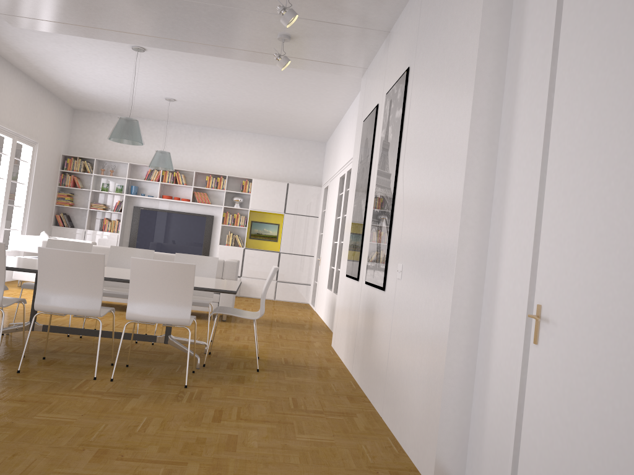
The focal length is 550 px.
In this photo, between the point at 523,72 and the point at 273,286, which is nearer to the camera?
the point at 523,72

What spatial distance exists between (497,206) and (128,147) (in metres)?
10.2

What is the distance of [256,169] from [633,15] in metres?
10.3

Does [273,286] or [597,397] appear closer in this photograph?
[597,397]

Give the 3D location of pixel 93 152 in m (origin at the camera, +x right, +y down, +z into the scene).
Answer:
(-4.70, -1.55, 11.54)

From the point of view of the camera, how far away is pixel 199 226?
37.9 feet

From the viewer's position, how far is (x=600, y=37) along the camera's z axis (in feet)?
6.58

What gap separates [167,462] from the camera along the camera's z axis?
273 cm

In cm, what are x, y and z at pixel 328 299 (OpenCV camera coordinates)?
(18, 117, 868)

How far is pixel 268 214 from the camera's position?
11779 mm

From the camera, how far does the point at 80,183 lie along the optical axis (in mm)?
11303

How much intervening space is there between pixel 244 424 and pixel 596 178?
8.22 ft

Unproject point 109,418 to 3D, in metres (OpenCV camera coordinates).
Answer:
(-1.23, 1.14, 3.25)

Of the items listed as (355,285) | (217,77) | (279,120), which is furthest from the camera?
(279,120)

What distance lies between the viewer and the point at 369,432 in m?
3.56

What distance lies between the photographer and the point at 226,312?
492cm

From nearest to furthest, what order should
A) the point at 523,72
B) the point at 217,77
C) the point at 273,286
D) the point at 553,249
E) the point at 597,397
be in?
the point at 597,397, the point at 553,249, the point at 523,72, the point at 217,77, the point at 273,286

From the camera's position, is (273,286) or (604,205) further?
(273,286)

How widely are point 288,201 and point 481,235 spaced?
8.84 m

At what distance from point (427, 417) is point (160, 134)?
10.0 metres

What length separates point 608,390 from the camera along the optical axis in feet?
5.68

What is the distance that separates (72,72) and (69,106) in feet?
9.22

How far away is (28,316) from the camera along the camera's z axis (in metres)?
6.31
